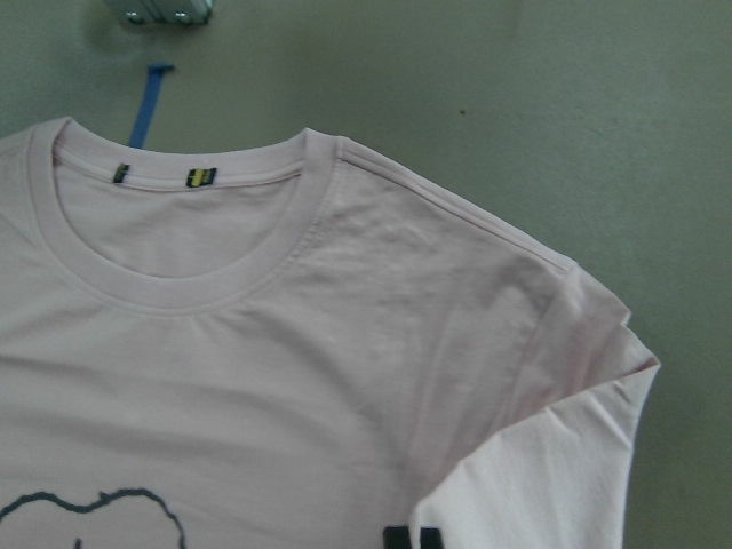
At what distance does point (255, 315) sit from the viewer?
26.7cm

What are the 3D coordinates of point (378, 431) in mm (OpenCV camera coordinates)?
(5, 72, 239)

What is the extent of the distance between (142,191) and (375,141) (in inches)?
5.32

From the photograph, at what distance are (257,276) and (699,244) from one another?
0.213m

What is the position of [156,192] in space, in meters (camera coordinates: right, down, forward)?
(-0.119, -0.045, 0.298)

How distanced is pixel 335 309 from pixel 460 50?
16.1 cm

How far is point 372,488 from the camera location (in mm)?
233

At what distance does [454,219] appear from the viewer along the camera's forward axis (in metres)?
0.265

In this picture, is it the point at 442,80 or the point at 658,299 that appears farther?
the point at 442,80

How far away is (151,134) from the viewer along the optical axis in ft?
1.023

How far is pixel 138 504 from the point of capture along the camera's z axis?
0.815 feet

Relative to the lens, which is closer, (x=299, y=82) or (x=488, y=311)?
(x=488, y=311)

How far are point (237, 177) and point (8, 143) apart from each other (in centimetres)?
15.6

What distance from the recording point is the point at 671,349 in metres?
0.233

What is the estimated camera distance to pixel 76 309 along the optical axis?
284 millimetres

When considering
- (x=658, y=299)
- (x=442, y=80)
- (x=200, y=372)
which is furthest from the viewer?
(x=442, y=80)

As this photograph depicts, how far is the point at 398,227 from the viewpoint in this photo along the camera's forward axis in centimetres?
26.9

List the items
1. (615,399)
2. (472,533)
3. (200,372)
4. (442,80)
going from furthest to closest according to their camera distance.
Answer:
(442,80), (200,372), (615,399), (472,533)

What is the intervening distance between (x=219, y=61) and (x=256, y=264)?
0.135m

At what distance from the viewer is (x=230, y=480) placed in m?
0.244

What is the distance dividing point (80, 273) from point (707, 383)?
31.4 cm

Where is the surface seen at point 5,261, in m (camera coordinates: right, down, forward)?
(-0.207, -0.006, 0.301)

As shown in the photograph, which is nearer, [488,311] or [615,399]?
[615,399]
